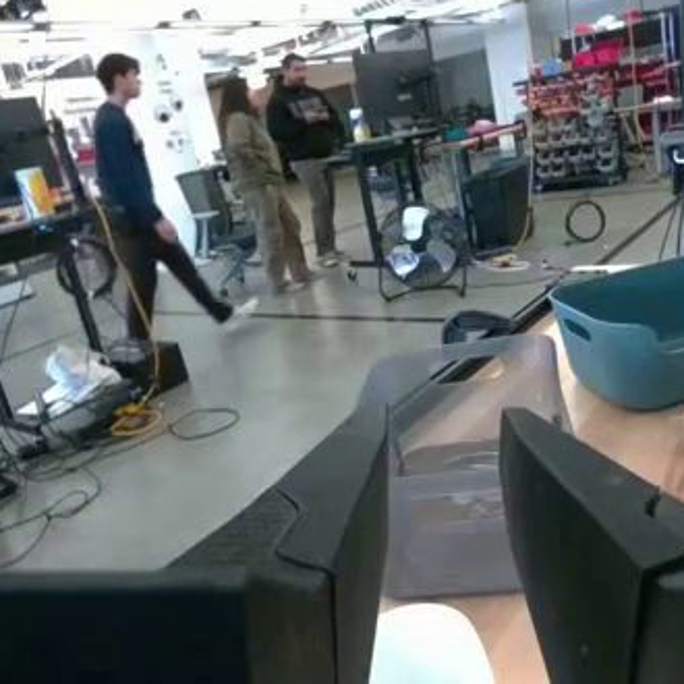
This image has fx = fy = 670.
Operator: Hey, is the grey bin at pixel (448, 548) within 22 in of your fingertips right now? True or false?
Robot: True
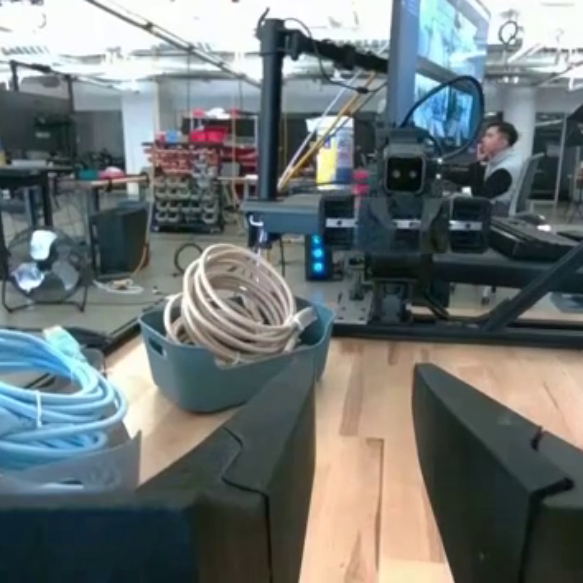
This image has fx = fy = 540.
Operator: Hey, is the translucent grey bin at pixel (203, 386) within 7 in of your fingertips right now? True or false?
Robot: False
